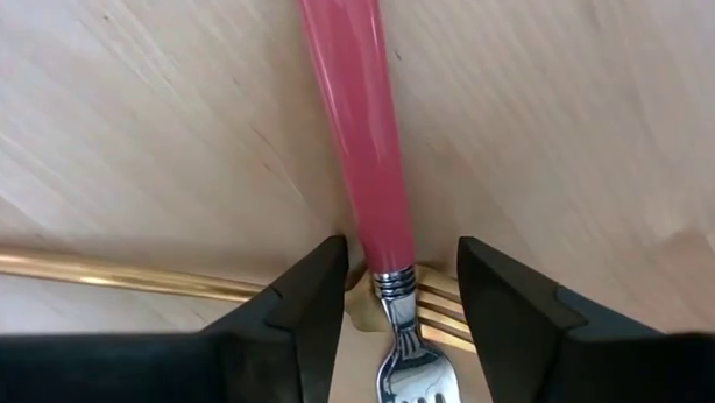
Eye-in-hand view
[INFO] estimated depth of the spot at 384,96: 0.087 metres
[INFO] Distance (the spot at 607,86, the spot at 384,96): 0.062 metres
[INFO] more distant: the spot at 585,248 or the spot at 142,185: the spot at 585,248
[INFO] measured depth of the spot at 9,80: 0.084 metres
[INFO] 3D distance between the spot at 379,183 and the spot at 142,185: 0.059 metres
